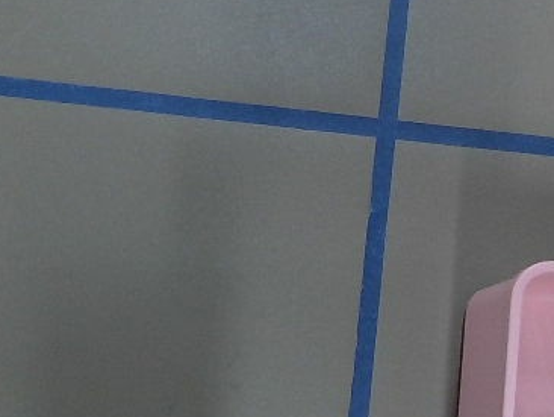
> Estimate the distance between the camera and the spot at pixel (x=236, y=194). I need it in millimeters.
About 362 millimeters.
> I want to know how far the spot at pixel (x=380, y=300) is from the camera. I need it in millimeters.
It's roughly 354 millimeters from the lens.
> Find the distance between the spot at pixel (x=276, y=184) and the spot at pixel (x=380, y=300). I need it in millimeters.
I get 80 millimeters.
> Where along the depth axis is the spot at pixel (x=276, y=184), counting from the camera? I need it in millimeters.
362 millimeters from the camera.
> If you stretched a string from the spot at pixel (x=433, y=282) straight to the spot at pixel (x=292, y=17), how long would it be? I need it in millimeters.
About 156 millimeters, straight-line.
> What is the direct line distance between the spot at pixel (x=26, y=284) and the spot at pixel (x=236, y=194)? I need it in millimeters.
Close to 114 millimeters.
